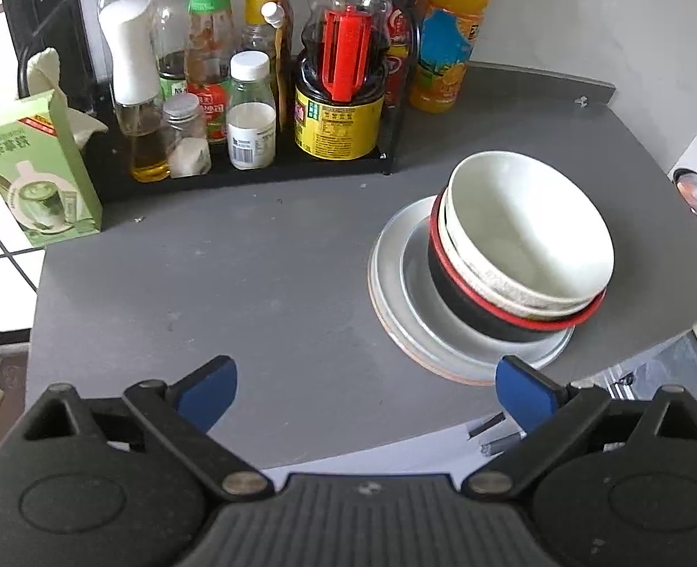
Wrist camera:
How far off is the point at (542, 448) from whoever took this picture? No need to be exact. Don't use digits.
Sixty-nine millimetres.

How far off is the point at (327, 139) from whoever took this picture? No need to be exact. Don't use digits.
Four hundred twenty-nine millimetres.

How far off is the point at (310, 228) from whoever took this picture? No need to be exact. Don't use digits.
Four hundred thirty-one millimetres.

How far off is the point at (325, 333) from whoever took this picture? No need to be exact. Don't use digits.
Three hundred seventy millimetres.

How far off is the point at (50, 352) from whoever took this picture? No need to be exact. Don't use digits.
Three hundred seventeen millimetres.

